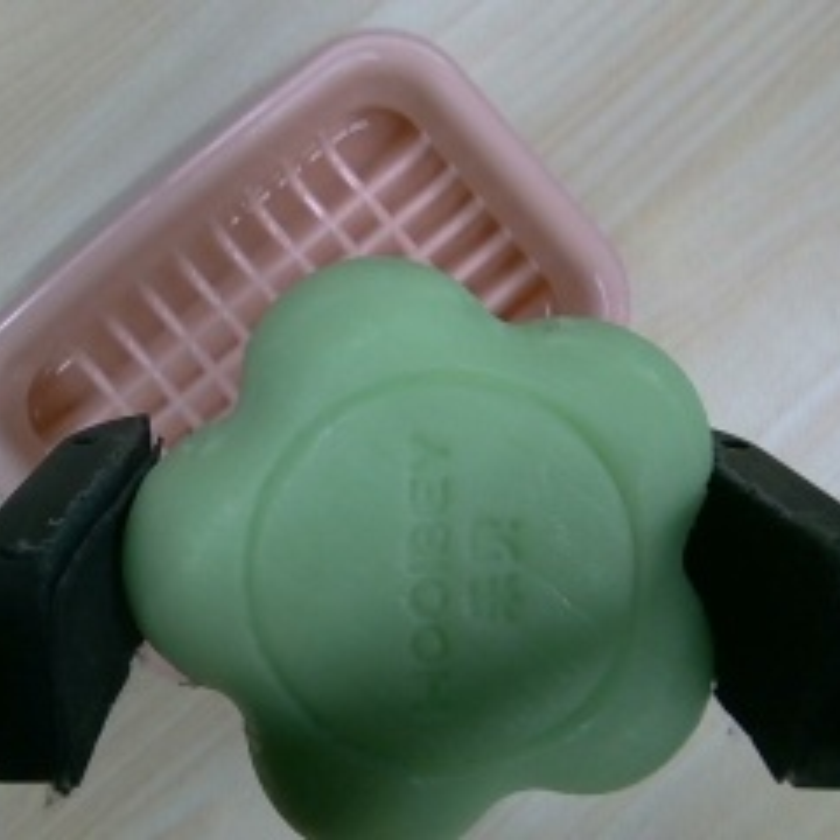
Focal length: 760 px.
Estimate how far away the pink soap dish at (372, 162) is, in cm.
15.0
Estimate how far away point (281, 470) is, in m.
0.07
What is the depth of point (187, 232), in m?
0.15
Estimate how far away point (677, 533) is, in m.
0.08
